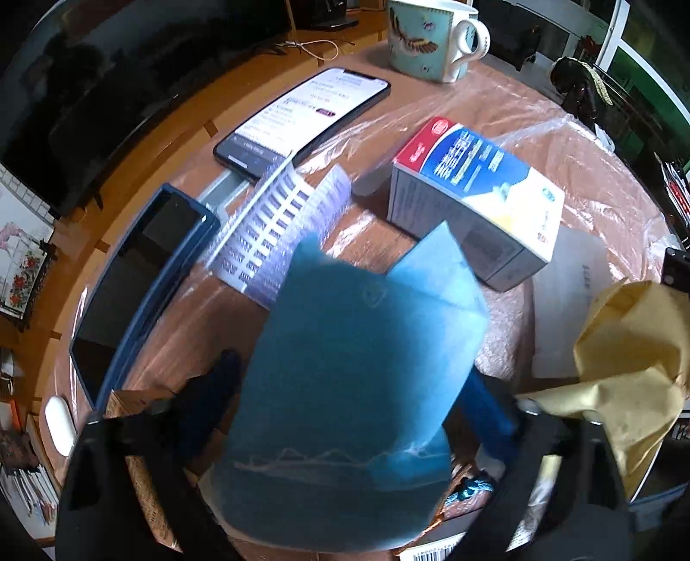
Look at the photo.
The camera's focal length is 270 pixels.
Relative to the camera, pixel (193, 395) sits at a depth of 7cm.
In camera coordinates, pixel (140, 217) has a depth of 14cm.
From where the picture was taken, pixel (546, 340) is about 11cm away.
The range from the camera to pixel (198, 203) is 14cm.
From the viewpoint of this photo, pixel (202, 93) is 76cm away.
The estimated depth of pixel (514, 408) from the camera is 6cm.
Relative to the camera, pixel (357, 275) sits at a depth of 7cm.
